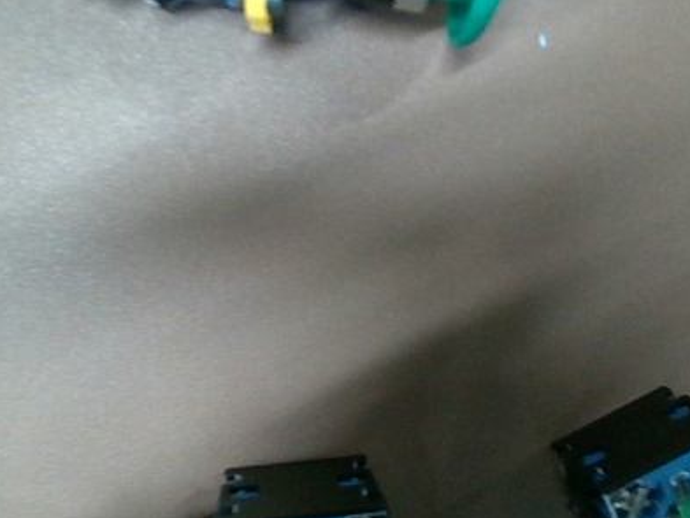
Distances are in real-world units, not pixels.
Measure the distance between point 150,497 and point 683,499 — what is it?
11.6 cm

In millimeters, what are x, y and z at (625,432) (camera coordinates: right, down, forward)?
(65, 40, 152)

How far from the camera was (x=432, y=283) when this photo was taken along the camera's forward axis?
15.4cm

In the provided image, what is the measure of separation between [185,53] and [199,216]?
0.033m

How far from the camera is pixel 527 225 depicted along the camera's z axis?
0.155 meters

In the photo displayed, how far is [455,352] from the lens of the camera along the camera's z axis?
15.6 centimetres

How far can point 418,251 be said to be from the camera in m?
0.152

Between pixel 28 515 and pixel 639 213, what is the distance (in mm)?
155

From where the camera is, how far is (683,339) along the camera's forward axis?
0.535 ft

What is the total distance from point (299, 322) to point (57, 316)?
0.167 ft

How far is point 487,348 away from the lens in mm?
157

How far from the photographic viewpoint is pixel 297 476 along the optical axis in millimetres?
145

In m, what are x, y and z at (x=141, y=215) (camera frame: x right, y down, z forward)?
(-0.042, -0.009, 0.144)

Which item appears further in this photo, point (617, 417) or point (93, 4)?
point (617, 417)

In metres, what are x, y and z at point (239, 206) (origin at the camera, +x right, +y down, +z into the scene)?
(-0.022, -0.011, 0.146)

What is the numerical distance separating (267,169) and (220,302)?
0.030m

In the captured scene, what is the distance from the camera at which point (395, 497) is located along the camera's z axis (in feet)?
0.521

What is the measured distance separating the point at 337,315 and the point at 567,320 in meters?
0.055

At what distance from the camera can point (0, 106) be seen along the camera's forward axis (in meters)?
0.138
